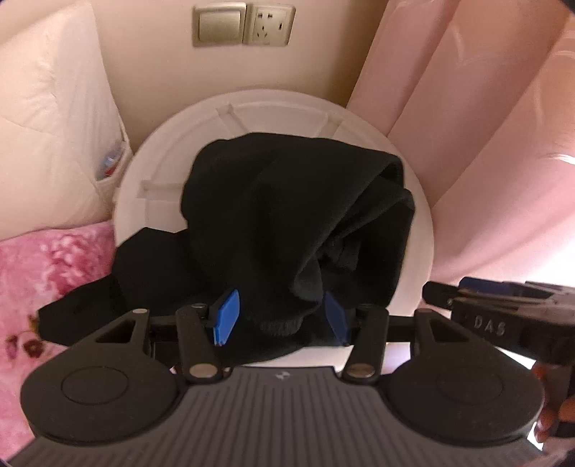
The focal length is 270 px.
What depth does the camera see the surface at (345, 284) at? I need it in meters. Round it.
Looks like 0.28 meters.
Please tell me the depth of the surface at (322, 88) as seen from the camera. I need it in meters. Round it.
Approximately 0.49 meters.
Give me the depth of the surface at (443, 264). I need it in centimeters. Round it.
It's about 37 centimeters away.
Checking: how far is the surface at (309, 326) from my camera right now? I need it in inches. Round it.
I'd estimate 10 inches.
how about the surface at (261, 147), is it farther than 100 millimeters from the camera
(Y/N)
Y.
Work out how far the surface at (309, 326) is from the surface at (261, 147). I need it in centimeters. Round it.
That's roughly 18 centimeters.
